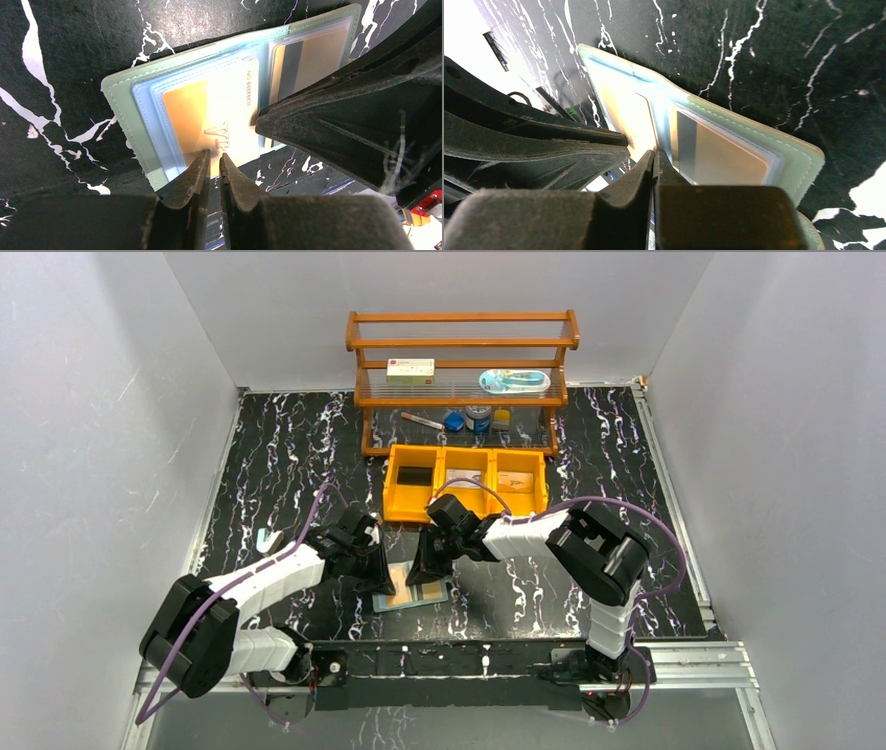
Measured from the camera, the grey-striped card seen at (308, 58) is 14.6 cm away.
Measured from the camera, the orange-tan card seen at (208, 115) is 13.4 cm away.
Measured from the camera, the sage-green card holder seen at (117, 99) is 11.0 cm away.
Measured from the camera, point (45, 45) is 8.6 cm away.
Measured from the camera, point (401, 108) is 9.9 cm away.
Measured from the camera, point (248, 190) is 8.2 cm away.
Checking point (123, 71) against point (358, 49), the one with less depth is point (123, 71).
